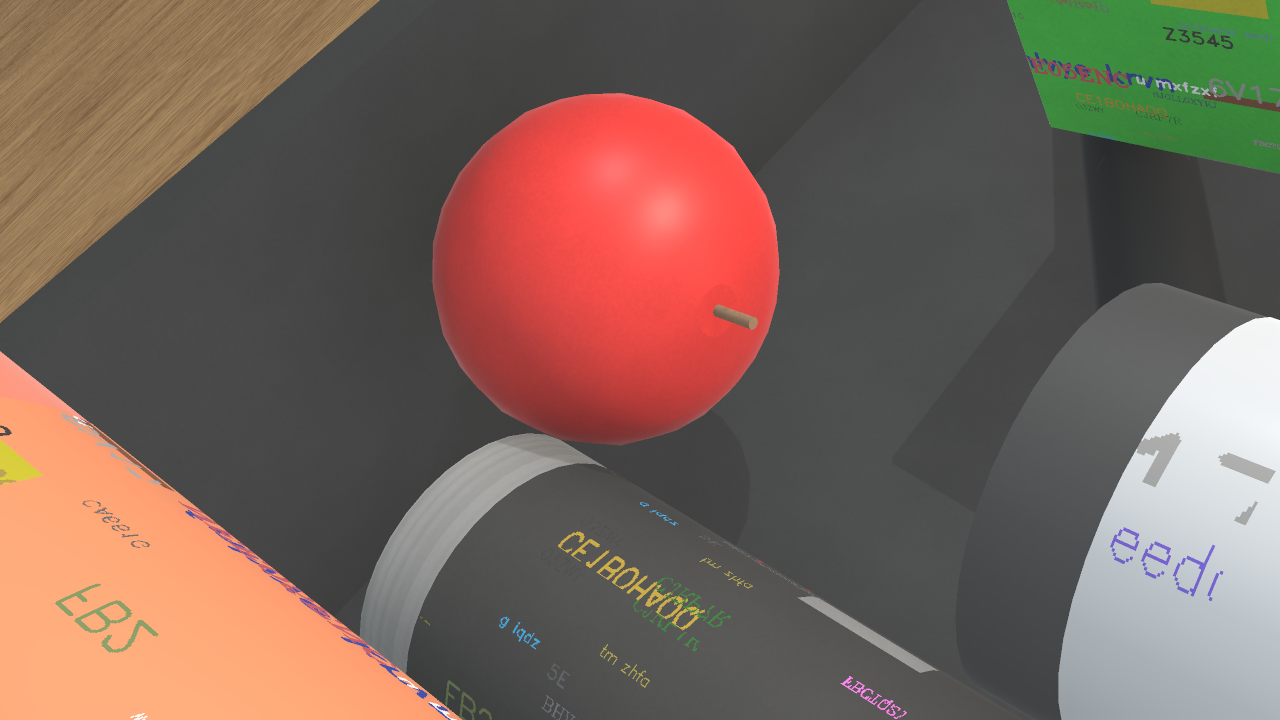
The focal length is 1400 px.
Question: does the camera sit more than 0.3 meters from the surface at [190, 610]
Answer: no

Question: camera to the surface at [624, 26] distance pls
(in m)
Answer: 0.34

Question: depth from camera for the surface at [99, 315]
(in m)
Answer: 0.27

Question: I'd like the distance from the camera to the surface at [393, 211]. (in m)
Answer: 0.31

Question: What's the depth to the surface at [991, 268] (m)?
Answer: 0.36

